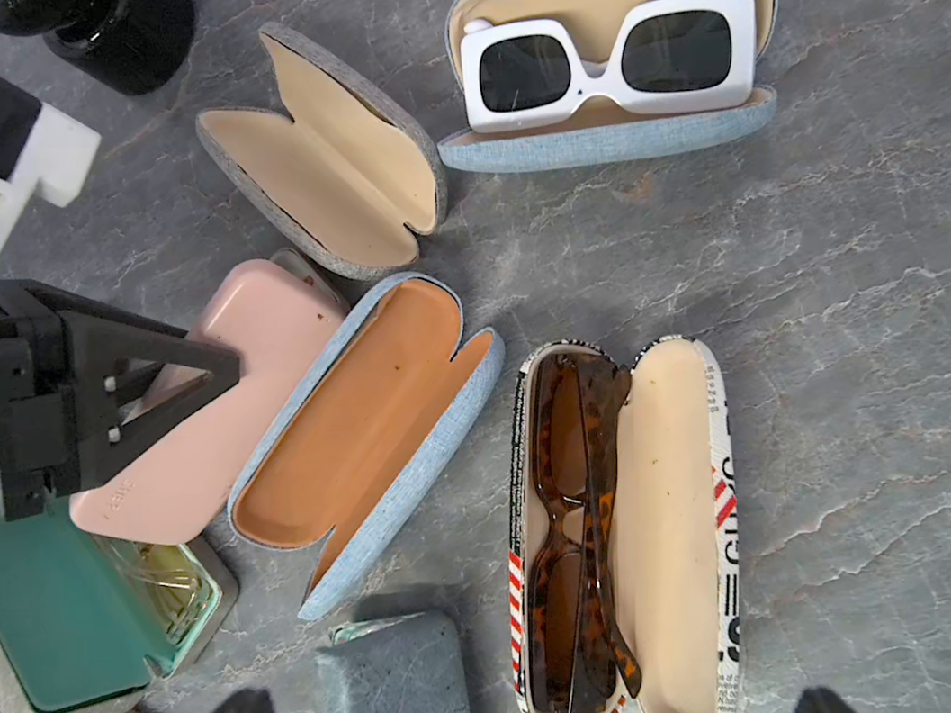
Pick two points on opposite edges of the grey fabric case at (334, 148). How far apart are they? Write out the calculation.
True span ≈ 8.7 cm
Opposite edges: (273, 223), (381, 91)
Span in the image = √((381 − 273)² + (223 − 91)²) = 171 px
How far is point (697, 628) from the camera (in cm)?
25.1
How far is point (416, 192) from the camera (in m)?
0.33
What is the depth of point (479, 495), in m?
0.32
